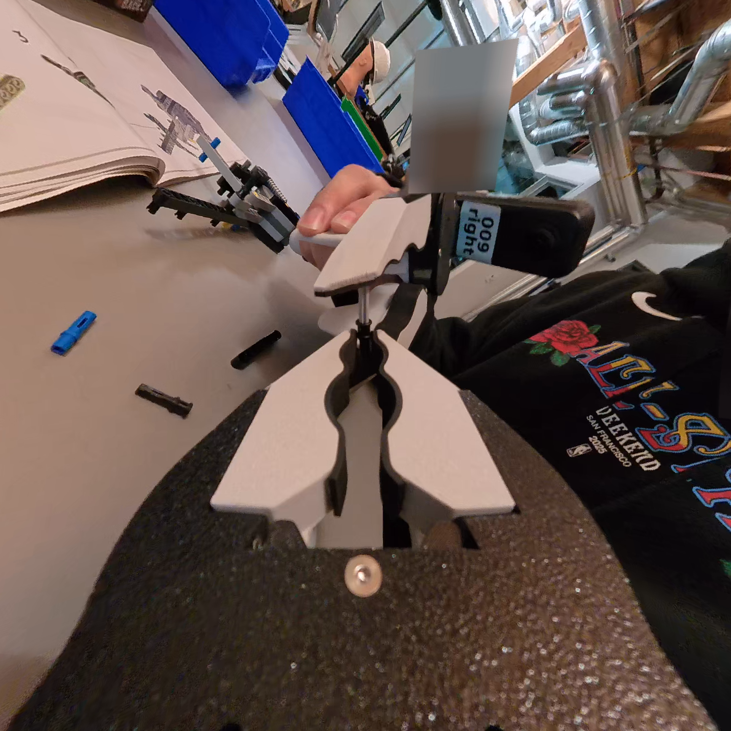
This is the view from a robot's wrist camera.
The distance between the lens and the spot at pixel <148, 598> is five centimetres.
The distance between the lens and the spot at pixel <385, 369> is eleven centimetres.
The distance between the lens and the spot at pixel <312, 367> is eleven centimetres.
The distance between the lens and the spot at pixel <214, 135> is thirty-four centimetres.
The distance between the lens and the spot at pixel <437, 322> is forty-one centimetres.
